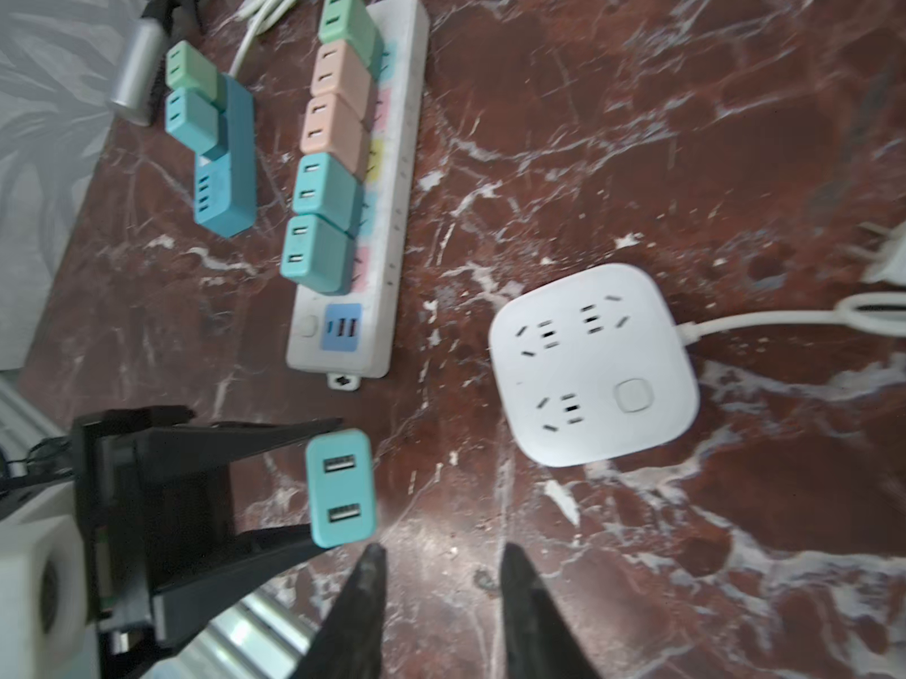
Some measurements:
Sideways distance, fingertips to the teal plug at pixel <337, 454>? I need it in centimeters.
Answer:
4.0 cm to the left
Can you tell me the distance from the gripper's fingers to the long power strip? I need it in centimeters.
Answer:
About 21.4 cm
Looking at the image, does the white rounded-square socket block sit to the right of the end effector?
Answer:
Yes
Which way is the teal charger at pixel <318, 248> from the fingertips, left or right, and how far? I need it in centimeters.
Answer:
7.6 cm to the left
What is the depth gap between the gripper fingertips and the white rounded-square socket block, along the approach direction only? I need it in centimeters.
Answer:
About 12.0 cm
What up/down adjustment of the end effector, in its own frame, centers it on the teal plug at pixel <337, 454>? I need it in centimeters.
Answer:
2.2 cm down
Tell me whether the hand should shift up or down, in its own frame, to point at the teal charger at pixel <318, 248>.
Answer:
Up
